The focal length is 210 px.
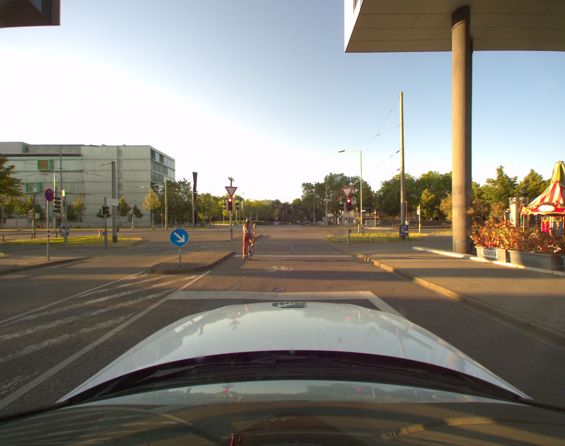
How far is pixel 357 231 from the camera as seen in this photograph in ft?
96.6

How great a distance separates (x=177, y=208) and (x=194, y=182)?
13.6 metres

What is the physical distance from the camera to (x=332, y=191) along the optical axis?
6900 cm

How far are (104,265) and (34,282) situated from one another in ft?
8.10

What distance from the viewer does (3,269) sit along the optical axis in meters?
7.70

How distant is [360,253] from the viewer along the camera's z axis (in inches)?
392

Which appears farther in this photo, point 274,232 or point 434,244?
point 274,232

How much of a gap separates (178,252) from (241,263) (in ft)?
17.9

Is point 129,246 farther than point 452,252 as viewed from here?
Yes

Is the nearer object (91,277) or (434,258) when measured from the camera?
(91,277)

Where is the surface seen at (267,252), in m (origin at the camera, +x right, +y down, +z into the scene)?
(-0.98, 1.61, 11.00)

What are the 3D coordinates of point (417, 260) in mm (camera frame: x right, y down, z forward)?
(4795, 1402, 7745)

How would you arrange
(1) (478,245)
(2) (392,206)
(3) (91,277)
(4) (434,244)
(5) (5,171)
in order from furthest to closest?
1. (2) (392,206)
2. (5) (5,171)
3. (4) (434,244)
4. (1) (478,245)
5. (3) (91,277)

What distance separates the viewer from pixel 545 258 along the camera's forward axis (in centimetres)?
566

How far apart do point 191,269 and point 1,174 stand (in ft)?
108

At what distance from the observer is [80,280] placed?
20.2 feet

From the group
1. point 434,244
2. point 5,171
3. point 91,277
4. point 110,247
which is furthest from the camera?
point 5,171

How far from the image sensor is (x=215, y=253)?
32.2 ft

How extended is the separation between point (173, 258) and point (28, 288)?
14.5 ft

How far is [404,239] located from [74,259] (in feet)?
67.2

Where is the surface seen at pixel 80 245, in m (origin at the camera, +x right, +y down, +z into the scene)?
(-15.56, 1.76, 16.01)

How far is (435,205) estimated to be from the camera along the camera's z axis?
412 inches

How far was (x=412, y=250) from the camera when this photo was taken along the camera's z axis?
34.5 ft
